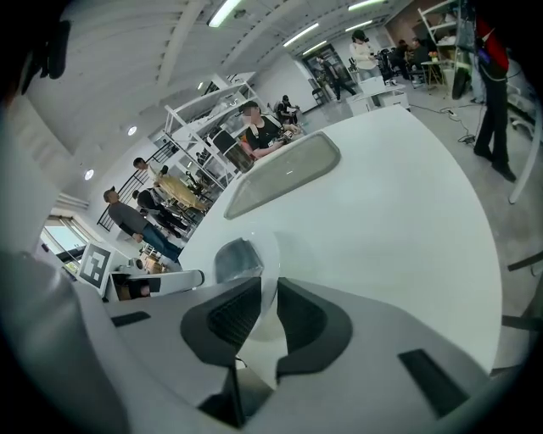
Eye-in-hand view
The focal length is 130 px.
Prompt: I need to know: is point x=173, y=219 over 4 ft from the camera? Reply YES or NO.
Response: YES

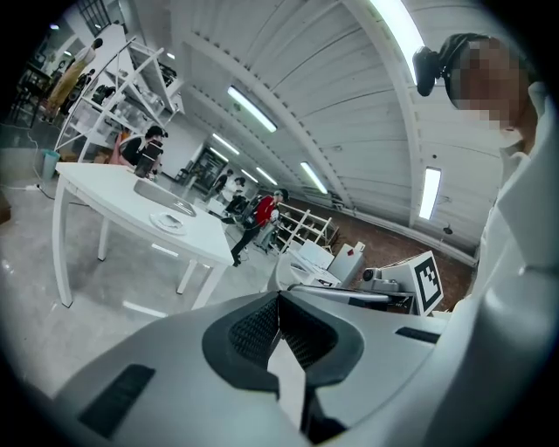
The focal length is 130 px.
Prompt: I need to know: is point x=233, y=329 over 0.1 ft from the camera? Reply YES or NO.
Response: YES

